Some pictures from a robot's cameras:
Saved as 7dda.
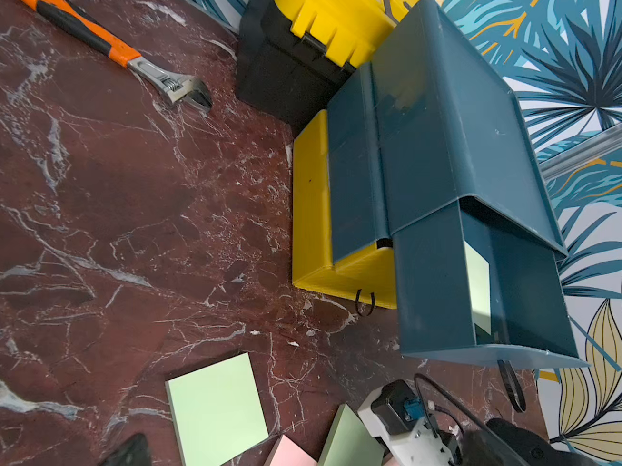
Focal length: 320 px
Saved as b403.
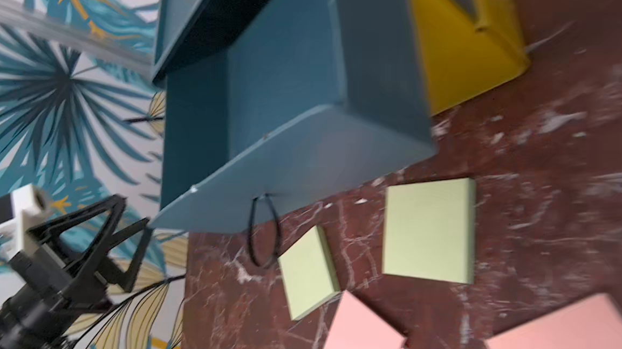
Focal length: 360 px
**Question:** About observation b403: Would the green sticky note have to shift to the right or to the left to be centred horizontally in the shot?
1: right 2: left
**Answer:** 2: left

